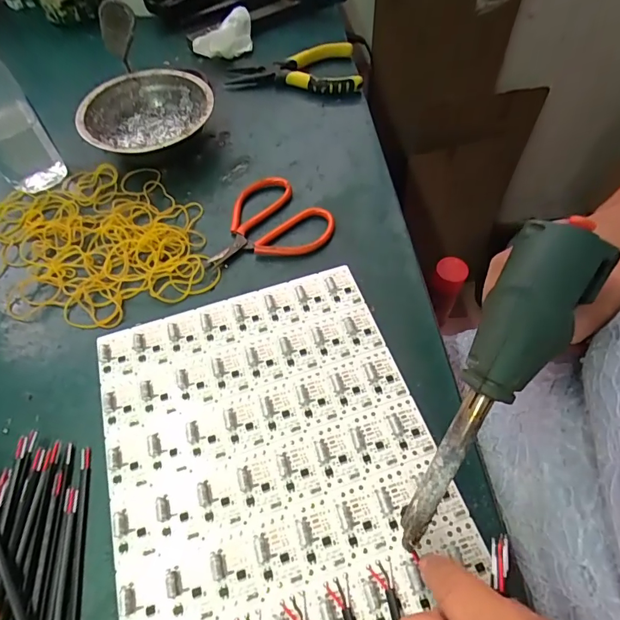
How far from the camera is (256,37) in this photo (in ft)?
1.672

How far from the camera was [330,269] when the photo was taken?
0.352 meters

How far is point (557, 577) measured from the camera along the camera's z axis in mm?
224

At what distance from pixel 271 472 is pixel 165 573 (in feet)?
0.258

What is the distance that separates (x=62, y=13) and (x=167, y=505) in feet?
1.987

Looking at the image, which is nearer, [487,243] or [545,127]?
[545,127]

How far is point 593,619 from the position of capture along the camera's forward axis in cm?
20.8

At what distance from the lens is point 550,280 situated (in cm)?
19.3

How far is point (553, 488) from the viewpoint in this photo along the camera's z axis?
23.9cm

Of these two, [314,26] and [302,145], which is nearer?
[302,145]

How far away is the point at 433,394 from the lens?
294mm

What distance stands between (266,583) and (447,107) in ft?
2.677

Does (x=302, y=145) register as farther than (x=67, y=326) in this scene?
Yes

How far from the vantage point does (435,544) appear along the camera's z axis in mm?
246

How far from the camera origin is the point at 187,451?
27.7cm

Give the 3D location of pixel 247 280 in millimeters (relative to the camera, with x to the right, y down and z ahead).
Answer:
(-51, -24, 351)

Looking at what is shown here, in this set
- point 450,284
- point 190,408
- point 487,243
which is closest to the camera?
point 190,408

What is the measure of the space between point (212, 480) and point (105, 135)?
34.8 cm

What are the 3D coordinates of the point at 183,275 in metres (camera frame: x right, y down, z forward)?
(-0.104, -0.028, 0.352)

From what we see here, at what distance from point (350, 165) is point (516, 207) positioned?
80.6 cm

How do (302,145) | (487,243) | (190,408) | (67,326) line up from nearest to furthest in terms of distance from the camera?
(190,408), (67,326), (302,145), (487,243)

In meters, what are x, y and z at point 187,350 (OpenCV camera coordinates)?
(-0.091, 0.030, 0.316)

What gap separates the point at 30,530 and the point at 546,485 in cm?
29.9
